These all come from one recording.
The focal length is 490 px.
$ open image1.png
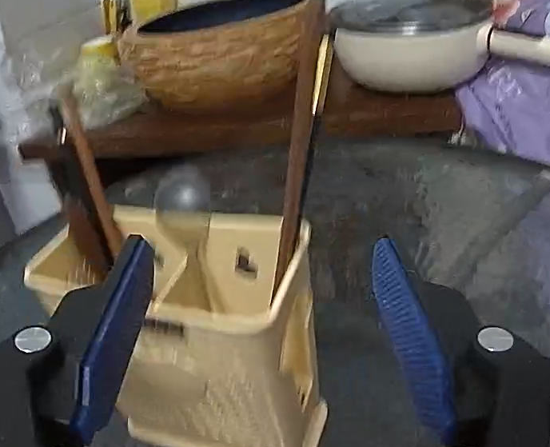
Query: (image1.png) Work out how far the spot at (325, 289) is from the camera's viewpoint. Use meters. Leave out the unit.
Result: 0.432
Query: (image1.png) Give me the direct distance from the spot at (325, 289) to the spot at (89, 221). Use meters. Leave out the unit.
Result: 0.227
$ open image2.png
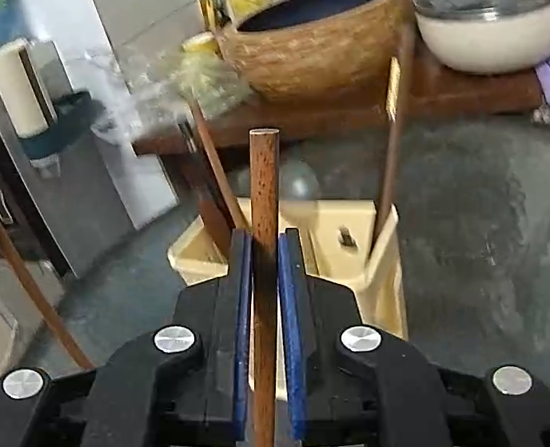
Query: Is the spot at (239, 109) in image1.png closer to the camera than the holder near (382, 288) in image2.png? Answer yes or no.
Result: No.
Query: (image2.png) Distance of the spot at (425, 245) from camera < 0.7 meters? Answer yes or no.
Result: Yes.
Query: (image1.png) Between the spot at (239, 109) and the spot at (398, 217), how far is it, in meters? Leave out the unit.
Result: 0.399
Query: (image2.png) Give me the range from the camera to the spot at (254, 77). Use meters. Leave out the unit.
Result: 0.896
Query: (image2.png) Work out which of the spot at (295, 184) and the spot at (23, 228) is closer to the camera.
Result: spot at (295, 184)
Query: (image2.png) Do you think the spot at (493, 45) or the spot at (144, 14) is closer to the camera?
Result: spot at (493, 45)
